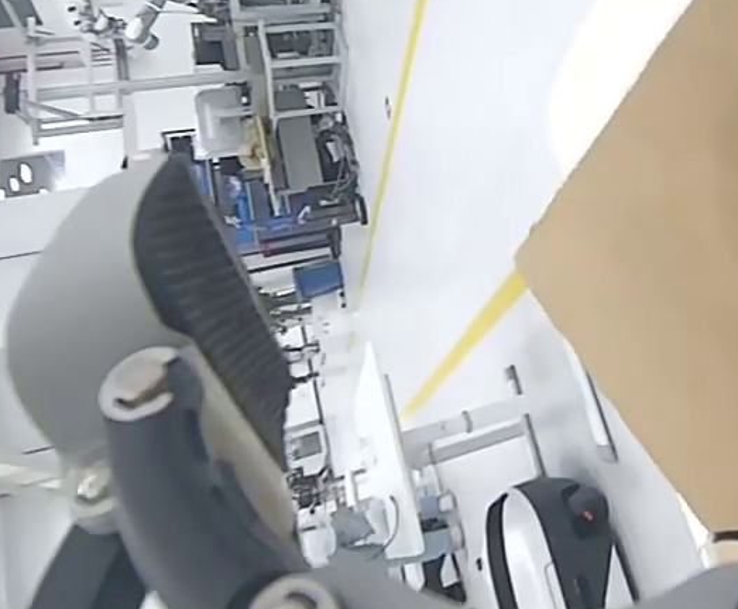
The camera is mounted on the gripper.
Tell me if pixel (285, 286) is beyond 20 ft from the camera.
Yep.
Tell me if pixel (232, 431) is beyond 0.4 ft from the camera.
Nope.
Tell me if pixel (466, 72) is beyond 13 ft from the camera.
Nope.
